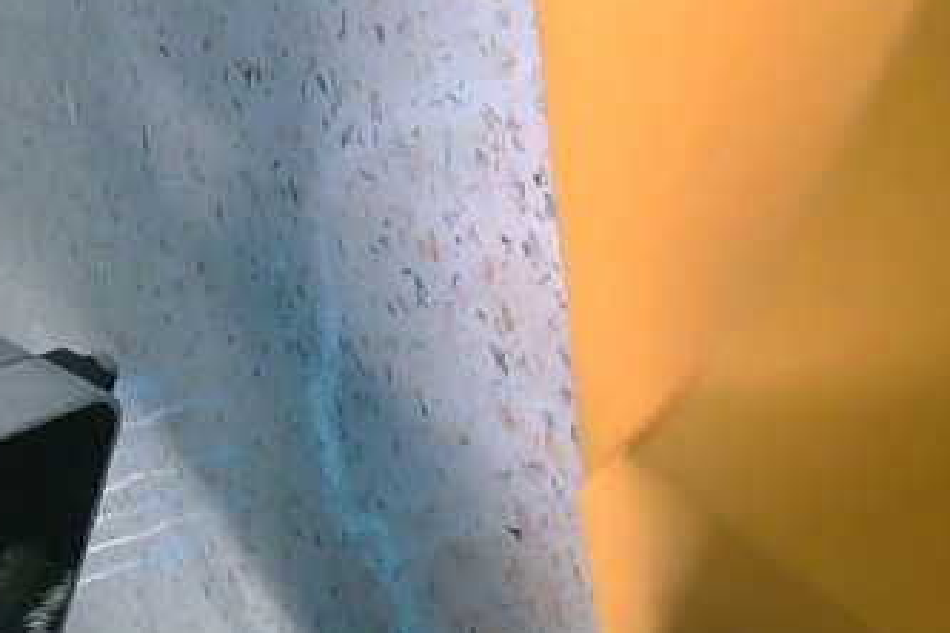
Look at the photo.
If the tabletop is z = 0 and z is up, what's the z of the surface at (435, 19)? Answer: Its height is 0 mm.
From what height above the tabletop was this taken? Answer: It's 56 mm up.
